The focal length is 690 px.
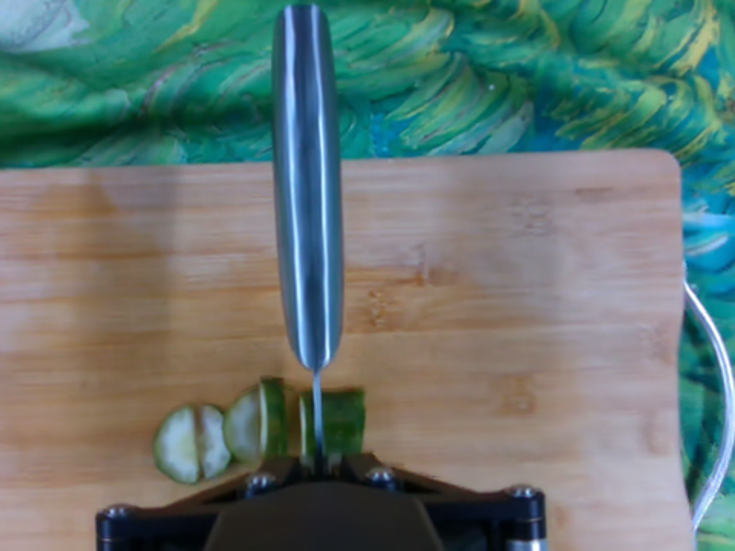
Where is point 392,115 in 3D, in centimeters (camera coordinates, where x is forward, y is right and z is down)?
(32.3, 1.2, -7.4)

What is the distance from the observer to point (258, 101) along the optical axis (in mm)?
305

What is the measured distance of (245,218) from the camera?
30.6 centimetres

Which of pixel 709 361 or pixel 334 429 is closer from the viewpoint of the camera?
pixel 334 429

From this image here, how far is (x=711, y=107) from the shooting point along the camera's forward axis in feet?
1.089

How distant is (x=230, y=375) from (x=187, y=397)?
0.021 meters

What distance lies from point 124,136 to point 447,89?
14.8 centimetres

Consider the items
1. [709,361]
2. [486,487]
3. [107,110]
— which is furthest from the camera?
[709,361]

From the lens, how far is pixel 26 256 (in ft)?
0.977

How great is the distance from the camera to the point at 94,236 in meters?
0.300

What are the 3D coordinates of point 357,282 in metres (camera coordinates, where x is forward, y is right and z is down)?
(0.309, -0.004, 0.003)

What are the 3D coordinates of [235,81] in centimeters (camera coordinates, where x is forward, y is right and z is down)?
(29.6, -5.7, -8.3)

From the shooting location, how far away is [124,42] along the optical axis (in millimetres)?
300

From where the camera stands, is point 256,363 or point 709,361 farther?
point 709,361

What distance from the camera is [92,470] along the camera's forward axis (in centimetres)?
30.0

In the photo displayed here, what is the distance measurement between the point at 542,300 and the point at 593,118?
0.287ft

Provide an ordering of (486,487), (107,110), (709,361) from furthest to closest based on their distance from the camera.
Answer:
(709,361)
(486,487)
(107,110)

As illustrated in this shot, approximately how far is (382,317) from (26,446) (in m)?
0.167

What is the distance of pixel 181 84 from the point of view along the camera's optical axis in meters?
0.291

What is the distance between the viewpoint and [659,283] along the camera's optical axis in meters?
0.320

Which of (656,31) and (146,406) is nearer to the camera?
(146,406)

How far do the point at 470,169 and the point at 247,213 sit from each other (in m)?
0.102
